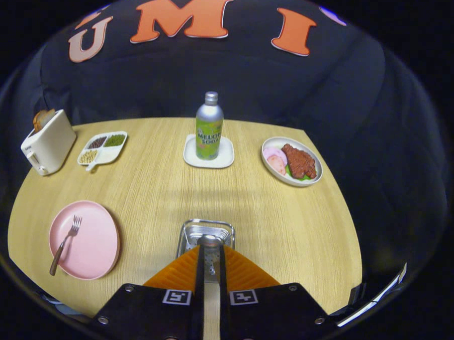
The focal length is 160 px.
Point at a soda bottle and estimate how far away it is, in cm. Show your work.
Pixel: (209, 127)
Edge pixels: (195, 125), (222, 126)
Size in the image = sqrt((222 - 195)^2 + (126 - 125)^2) = 27 px
Real size: about 5.8 cm
Depth = focal length * real size / size in the image = 160 * 5.8 / 27 = 34.4 cm
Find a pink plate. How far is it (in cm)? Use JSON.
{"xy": [94, 247], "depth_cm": 24.8}
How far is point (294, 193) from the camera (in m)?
0.379
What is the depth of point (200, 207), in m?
0.345
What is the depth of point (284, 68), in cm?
40.9
